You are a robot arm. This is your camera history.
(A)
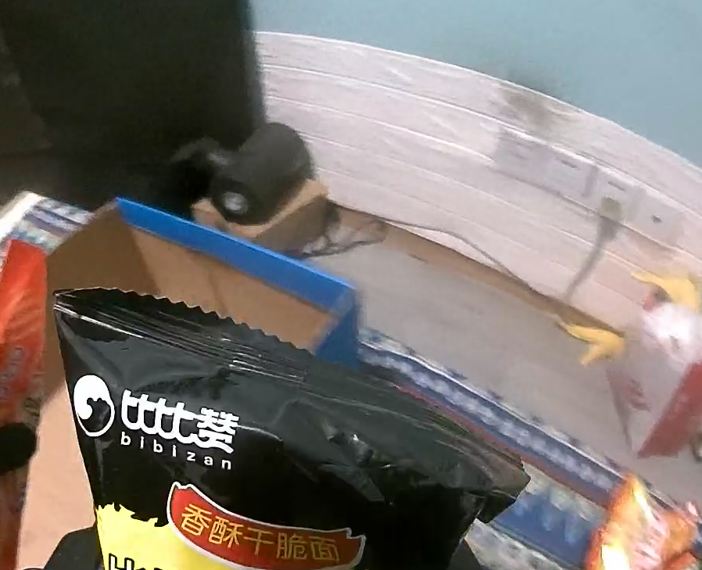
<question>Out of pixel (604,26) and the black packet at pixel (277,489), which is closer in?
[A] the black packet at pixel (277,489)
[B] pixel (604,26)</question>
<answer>A</answer>
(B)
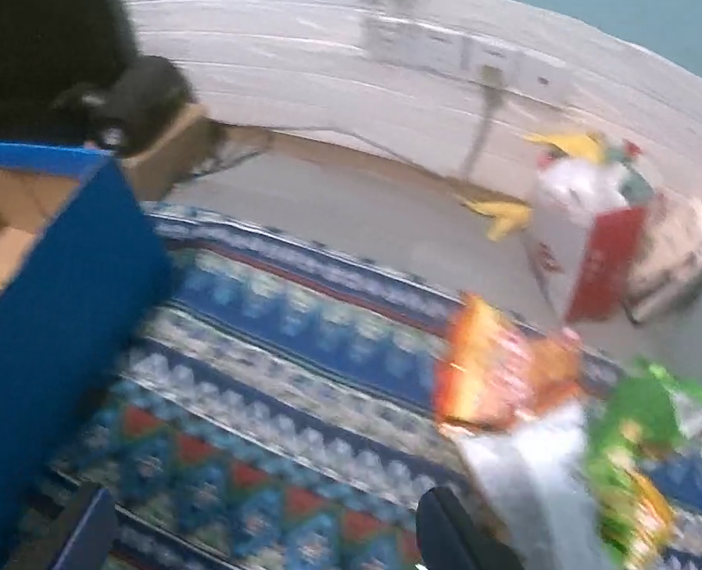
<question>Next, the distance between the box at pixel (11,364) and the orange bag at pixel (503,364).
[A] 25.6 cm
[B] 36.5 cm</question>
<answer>A</answer>
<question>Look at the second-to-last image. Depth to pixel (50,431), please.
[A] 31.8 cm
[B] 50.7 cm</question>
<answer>A</answer>
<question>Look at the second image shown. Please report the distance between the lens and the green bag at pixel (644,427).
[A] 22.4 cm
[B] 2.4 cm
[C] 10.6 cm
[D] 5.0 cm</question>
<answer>A</answer>
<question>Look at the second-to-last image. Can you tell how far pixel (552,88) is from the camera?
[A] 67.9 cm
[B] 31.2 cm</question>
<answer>A</answer>
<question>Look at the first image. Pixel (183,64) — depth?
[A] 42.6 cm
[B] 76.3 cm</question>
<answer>B</answer>
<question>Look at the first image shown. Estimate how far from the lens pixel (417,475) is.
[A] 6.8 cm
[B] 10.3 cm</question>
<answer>A</answer>
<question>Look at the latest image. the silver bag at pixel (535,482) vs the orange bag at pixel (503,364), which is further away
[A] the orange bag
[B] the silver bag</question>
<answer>A</answer>
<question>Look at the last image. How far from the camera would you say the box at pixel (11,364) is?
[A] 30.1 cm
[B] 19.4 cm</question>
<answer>B</answer>
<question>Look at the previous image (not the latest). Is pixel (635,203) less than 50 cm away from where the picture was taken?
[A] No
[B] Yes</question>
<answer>A</answer>
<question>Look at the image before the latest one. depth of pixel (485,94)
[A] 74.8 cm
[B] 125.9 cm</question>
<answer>A</answer>
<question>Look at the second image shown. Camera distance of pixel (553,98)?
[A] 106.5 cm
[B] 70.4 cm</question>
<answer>B</answer>
